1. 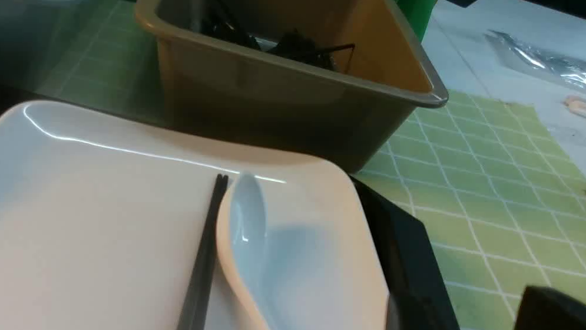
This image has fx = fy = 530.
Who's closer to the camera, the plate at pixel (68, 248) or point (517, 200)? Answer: It's the plate at pixel (68, 248).
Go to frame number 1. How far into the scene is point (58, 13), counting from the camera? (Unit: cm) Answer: Looks like 36 centimeters.
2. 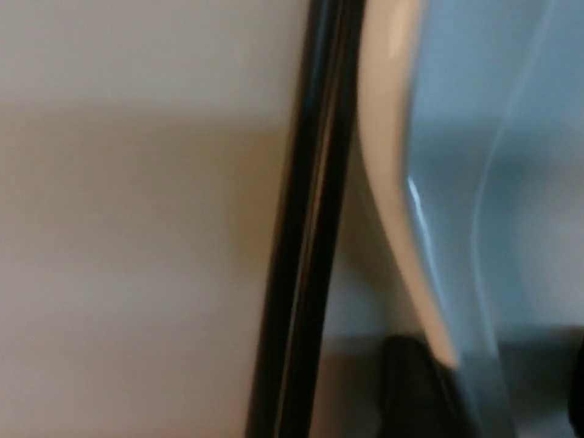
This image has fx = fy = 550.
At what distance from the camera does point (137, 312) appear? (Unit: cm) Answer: I'd estimate 12 centimeters.
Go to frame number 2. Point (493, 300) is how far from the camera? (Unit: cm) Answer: About 12 centimeters from the camera.
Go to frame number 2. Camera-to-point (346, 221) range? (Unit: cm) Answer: Roughly 12 centimeters.
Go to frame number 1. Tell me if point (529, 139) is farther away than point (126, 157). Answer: Yes
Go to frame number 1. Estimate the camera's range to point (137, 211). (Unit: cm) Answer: Approximately 33 centimeters.
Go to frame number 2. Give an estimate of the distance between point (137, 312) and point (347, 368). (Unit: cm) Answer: Just about 5 centimeters.
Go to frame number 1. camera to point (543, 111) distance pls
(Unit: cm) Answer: Roughly 68 centimeters from the viewpoint.
